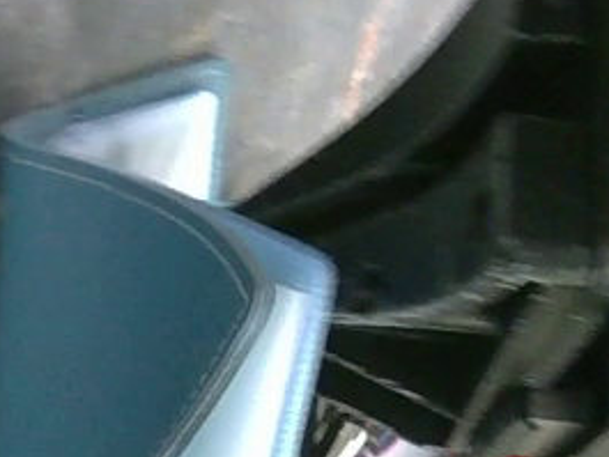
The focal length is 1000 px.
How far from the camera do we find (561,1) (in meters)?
0.141

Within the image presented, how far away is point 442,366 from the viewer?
0.637ft

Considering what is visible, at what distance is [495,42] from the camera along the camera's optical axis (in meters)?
0.145

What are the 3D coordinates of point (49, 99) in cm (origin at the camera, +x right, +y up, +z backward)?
(-5.0, 2.5, -19.6)

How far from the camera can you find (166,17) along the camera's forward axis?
224 millimetres

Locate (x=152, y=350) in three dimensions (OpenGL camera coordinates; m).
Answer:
(-0.027, -0.021, -0.171)

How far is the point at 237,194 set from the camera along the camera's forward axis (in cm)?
28.5

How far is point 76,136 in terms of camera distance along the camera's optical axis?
0.661 ft

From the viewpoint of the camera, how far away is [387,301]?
0.160 meters

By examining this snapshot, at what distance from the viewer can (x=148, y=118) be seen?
8.74 inches

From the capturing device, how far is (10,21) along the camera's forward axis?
0.179 metres

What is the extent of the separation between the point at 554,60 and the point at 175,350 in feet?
0.243

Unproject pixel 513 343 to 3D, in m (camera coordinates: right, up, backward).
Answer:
(0.031, -0.017, -0.151)
